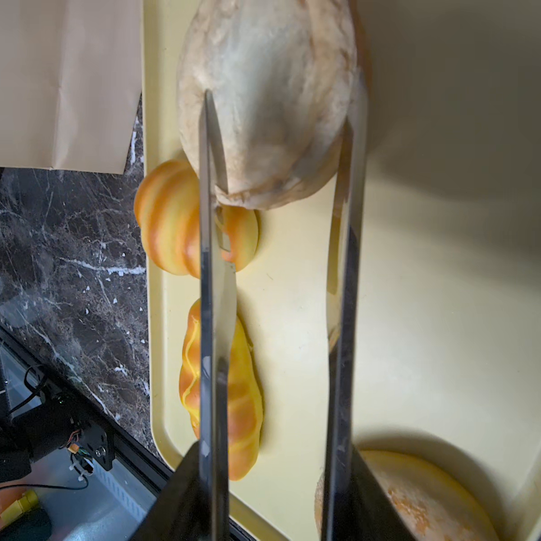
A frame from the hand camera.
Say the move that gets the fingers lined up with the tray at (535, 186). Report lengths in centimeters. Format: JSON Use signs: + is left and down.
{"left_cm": -10.6, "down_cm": -6.4}

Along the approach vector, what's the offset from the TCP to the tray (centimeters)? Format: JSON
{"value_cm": 6.2}

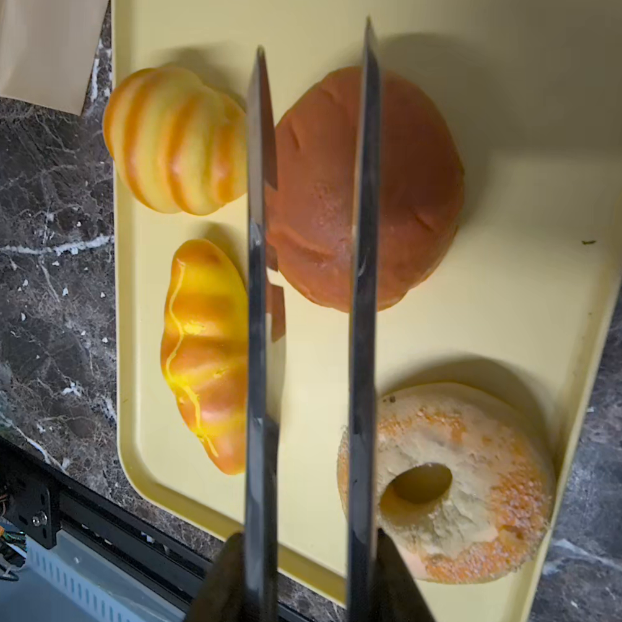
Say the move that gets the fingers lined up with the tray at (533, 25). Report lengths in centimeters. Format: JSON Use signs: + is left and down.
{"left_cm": -8.9, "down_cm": -10.9}

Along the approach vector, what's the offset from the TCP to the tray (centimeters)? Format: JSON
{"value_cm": 13.2}

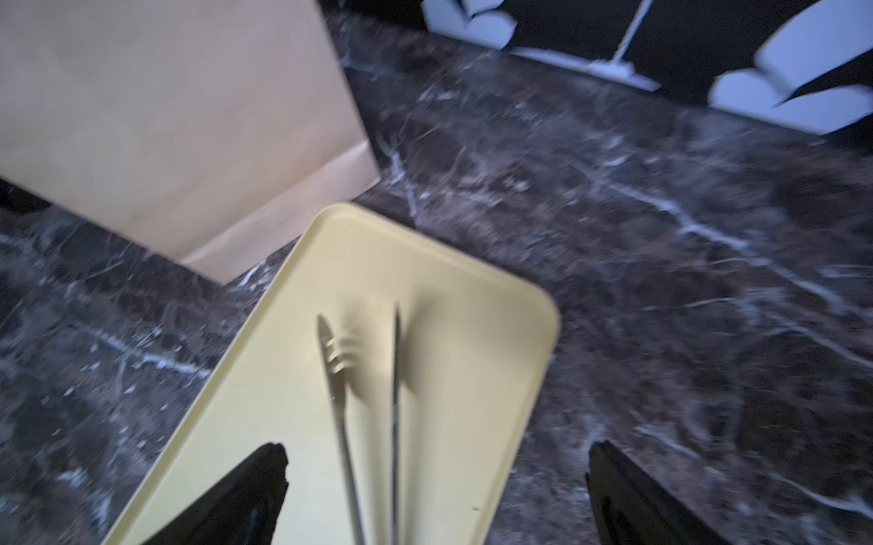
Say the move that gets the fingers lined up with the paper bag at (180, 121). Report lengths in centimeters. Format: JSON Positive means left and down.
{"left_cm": 17.0, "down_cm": -8.5}

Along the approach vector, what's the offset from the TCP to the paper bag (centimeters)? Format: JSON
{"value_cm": 16.2}

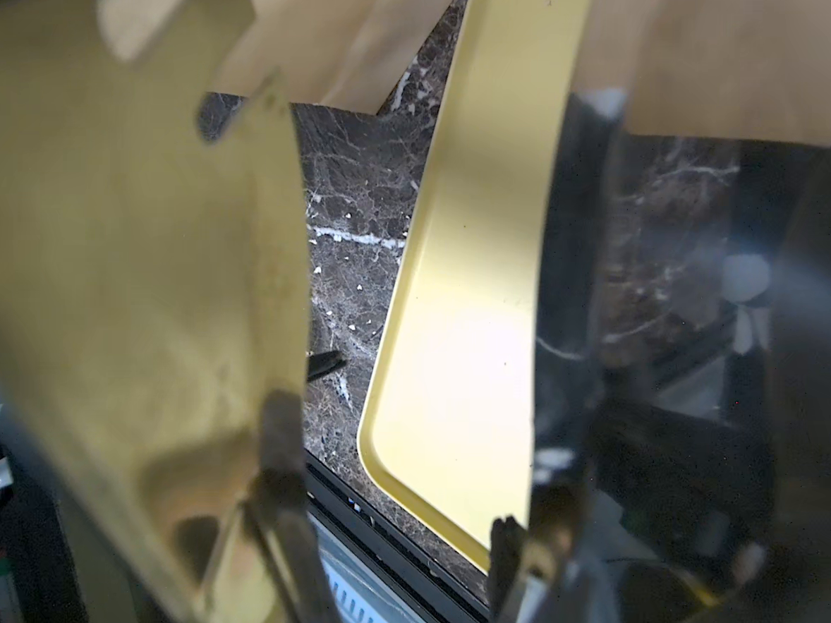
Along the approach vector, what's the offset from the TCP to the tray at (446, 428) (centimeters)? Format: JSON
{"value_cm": 19.7}

